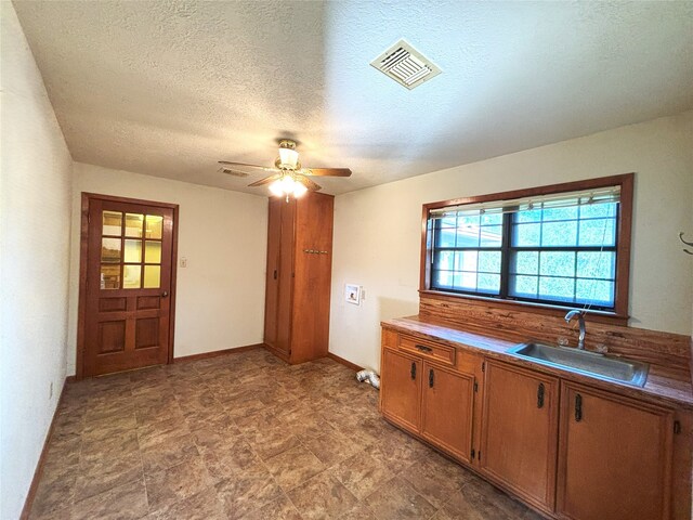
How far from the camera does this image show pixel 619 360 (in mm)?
1828

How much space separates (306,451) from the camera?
2.20 m

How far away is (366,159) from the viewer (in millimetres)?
2715

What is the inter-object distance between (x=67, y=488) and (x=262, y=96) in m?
2.68

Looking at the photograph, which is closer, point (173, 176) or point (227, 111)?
point (227, 111)

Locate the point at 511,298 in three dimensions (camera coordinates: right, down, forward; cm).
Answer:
(143, 33, 249)

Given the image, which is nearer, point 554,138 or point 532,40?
point 532,40

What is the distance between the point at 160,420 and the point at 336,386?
67.3 inches

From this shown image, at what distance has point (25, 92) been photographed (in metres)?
1.34

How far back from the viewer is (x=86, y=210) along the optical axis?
10.5 feet

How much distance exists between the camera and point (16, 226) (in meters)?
1.31

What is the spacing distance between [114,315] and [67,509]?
2252 millimetres

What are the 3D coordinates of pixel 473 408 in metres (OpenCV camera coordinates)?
(0.90, 1.05, 2.03)

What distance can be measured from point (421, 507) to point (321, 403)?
1.37 meters

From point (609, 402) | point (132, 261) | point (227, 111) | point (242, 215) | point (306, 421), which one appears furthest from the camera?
point (242, 215)

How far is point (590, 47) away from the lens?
1.25 m

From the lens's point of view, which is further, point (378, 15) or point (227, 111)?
point (227, 111)

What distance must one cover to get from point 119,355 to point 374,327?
308cm

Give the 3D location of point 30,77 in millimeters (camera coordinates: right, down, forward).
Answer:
(-1549, -895, 1407)

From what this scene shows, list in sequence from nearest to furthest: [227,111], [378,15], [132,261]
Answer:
[378,15]
[227,111]
[132,261]

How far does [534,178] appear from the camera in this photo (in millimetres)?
2330

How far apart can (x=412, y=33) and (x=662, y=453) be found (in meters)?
2.24

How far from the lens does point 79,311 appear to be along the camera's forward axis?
3195 mm
